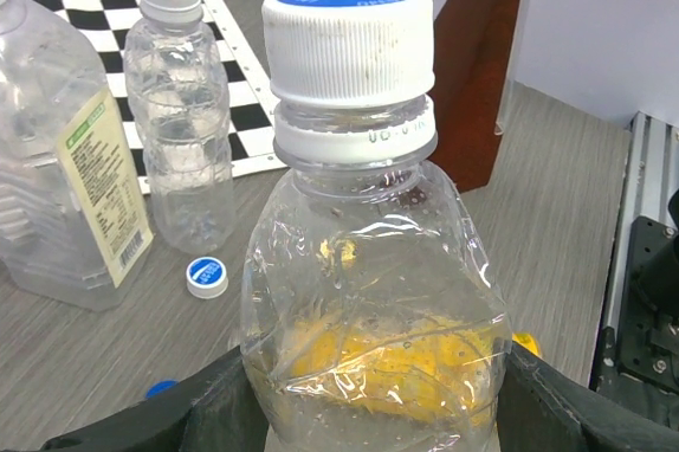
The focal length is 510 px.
For my lab report, what is the width of the cap at column 206, row 271 (cm)? Answer in JSON.
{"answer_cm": 2.9}
From where this photo was taken, how far away is the cap at column 206, row 271 (cm)? Answer in JSON.
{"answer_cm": 39.2}
